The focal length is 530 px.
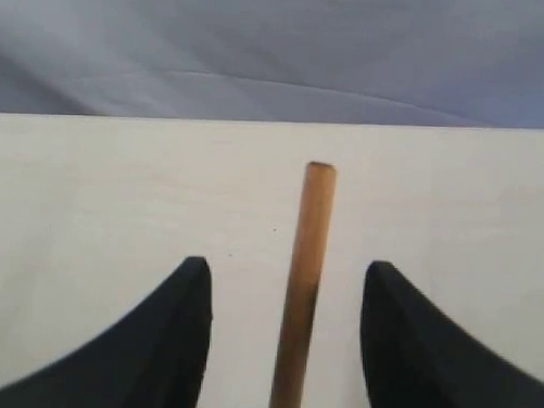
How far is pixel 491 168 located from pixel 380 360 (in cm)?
17.2

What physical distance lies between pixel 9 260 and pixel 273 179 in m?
0.138

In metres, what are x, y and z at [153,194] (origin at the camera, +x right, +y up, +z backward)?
(-0.061, 0.005, -0.275)

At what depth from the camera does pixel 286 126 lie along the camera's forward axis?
27.9 centimetres

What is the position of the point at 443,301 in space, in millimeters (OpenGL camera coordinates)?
(71, -40, -228)

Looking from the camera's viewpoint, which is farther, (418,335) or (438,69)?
(438,69)

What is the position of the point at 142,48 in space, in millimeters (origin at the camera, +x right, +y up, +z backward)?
(-162, 195, -660)

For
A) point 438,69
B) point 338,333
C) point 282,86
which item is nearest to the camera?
point 338,333

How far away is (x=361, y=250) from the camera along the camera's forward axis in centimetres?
24.3

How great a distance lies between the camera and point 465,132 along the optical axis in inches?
10.16

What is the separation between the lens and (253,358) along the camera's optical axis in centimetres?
23.3

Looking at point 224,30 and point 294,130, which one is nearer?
point 294,130

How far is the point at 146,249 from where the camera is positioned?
0.862ft

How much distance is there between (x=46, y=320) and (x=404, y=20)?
45.8 centimetres

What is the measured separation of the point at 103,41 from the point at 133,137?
42.5 centimetres

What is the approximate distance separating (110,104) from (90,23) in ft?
0.572

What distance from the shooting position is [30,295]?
0.264m

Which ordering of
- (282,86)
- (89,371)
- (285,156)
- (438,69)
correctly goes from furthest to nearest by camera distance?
(282,86) → (438,69) → (285,156) → (89,371)

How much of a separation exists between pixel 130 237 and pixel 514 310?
0.575ft

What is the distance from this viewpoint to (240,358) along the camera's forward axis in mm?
233

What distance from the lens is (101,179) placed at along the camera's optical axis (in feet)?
0.935

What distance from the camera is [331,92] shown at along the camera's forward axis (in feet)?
2.220

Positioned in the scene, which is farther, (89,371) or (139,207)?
(139,207)
